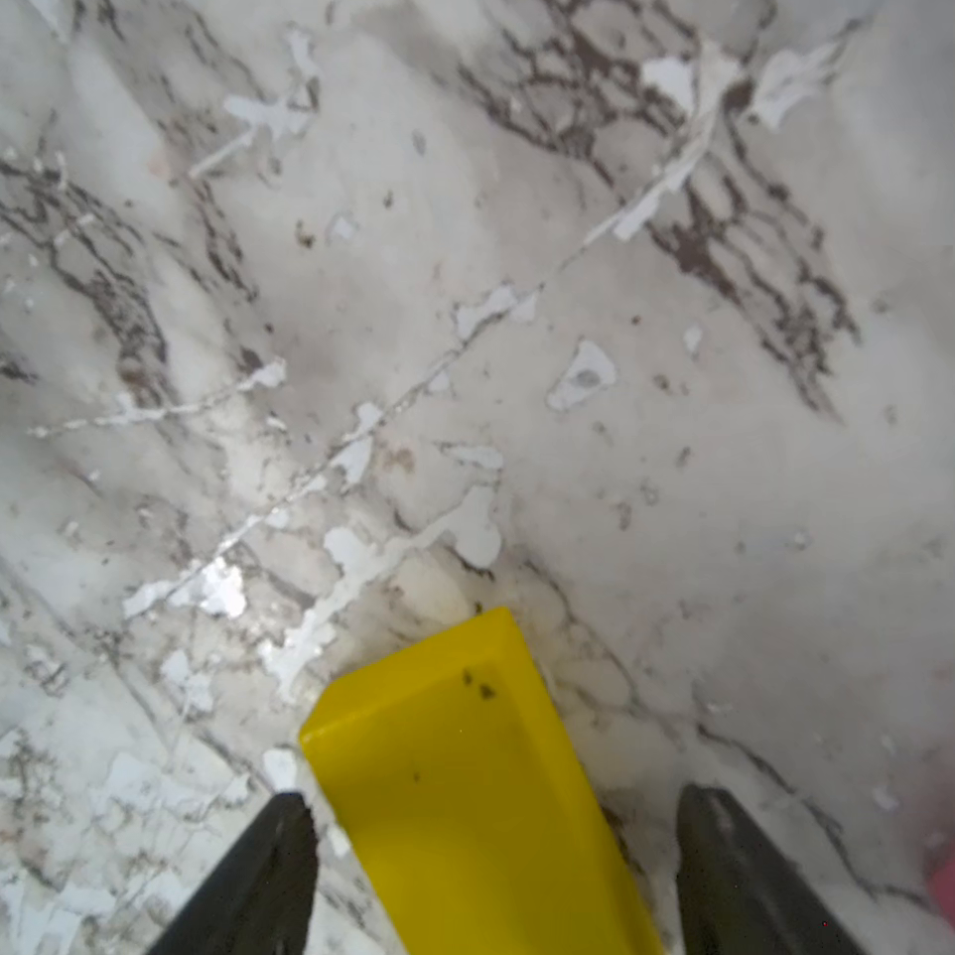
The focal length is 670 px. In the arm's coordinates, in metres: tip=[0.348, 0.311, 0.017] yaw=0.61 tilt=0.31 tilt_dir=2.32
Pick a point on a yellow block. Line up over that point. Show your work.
Yellow block: pixel (447, 767)
Going straight down, the gripper lands at: (484, 837)
Offset right in the image: about -0.005 m
Offset up in the image: about 0.014 m
Image right, in the arm's axes = (cos(yaw), sin(yaw)) = (cos(0.61), sin(0.61)) = (0.820, 0.573)
Image up, in the arm's axes = (-sin(yaw), cos(yaw)) = (-0.573, 0.820)
Move = offset right * image right + offset up * image up = -0.005 * (0.820, 0.573) + 0.014 * (-0.573, 0.820) = (-0.012, 0.009) m
Goal = tip + move = (0.348, 0.311) + (-0.012, 0.009) = (0.336, 0.320) m
Distance to move = sqrt((-0.012)^2 + 0.009^2) = 0.015 m
Lined up before moving (within 0.02 m)? 0.015 < 0.02, so yes
